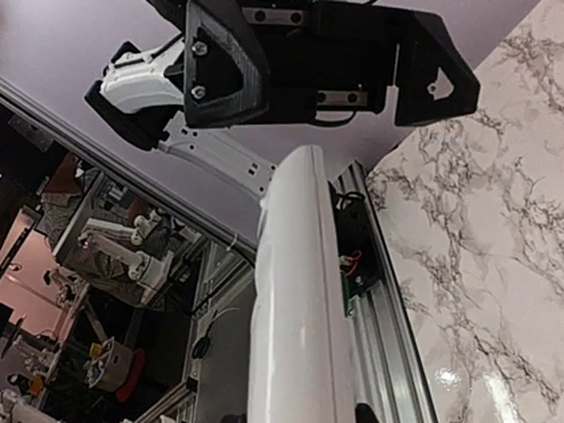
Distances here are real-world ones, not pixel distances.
**Distance from point x=505, y=253 to point x=323, y=267?**
43.7 centimeters

**How far does the camera sit from point x=283, y=51?**
24.2 centimeters

**Depth reading at point x=444, y=269?**
53.3 centimeters

**Is point x=273, y=259 farther from the camera than point x=540, y=420, or is it the other way around?**
point x=540, y=420

